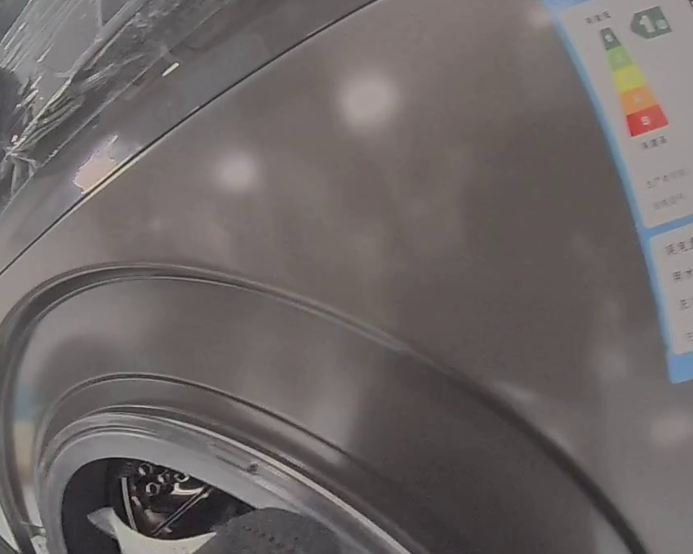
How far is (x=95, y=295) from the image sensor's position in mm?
166

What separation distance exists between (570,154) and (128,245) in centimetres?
13.8

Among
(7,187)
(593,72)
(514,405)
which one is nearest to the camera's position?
(593,72)

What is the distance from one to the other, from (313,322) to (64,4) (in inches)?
6.55

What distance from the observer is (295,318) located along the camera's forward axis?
0.133 metres

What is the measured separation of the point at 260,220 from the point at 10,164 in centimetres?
13.5

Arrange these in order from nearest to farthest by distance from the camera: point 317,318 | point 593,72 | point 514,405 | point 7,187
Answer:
point 593,72
point 514,405
point 317,318
point 7,187

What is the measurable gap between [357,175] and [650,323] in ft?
0.261

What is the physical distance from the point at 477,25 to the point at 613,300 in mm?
70

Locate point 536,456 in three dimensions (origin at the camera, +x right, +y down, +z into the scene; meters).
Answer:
(0.057, 0.051, 0.114)

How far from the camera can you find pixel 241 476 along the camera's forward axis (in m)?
0.145

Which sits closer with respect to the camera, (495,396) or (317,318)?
(495,396)

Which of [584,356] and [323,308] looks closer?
[584,356]

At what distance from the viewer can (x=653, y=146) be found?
3.28 inches

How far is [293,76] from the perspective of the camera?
0.355ft

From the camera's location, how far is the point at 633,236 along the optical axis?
0.289 feet

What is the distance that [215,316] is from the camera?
144 millimetres

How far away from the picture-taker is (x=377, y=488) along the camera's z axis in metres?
0.133

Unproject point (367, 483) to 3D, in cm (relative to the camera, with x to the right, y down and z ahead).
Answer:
(0.9, 6.9, 13.4)

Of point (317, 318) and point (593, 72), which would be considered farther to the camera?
point (317, 318)

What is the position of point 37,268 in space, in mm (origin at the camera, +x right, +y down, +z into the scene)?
(-142, -6, 164)

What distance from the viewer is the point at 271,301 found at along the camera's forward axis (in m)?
0.134

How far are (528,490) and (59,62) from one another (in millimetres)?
224
